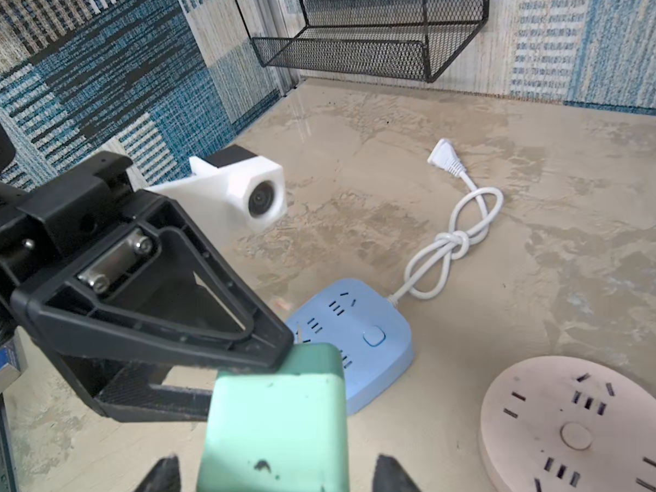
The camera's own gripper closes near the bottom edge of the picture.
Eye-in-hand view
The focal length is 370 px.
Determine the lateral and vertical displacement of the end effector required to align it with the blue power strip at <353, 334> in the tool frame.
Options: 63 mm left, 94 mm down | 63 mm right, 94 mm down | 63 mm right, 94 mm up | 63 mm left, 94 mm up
63 mm right, 94 mm down

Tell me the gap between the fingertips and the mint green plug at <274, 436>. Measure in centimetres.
1.1 cm

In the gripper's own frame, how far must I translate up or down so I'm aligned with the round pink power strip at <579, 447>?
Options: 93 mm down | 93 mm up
93 mm down

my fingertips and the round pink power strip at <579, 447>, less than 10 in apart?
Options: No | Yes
Yes

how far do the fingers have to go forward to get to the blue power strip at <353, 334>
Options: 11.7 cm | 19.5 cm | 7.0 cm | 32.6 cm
19.5 cm

